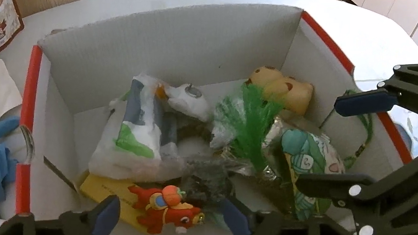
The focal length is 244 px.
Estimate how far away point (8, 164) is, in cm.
22.1
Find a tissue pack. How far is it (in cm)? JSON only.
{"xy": [139, 133], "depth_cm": 17.9}
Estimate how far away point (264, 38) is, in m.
0.24
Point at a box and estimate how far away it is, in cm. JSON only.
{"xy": [174, 41], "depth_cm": 22.3}
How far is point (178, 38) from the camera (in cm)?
22.0
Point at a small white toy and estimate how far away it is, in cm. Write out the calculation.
Position in the image: (188, 97)
Endpoints: (163, 88), (211, 109)
Size in pixels = √((211 - 163)² + (109 - 88)²) = 52 px
Actual size ≈ 5.2 cm
Depth = focal length · actual size / size in pixels = 244 · 5.2 / 52 = 24.4 cm
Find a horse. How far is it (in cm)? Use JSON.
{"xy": [168, 208], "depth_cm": 17.0}
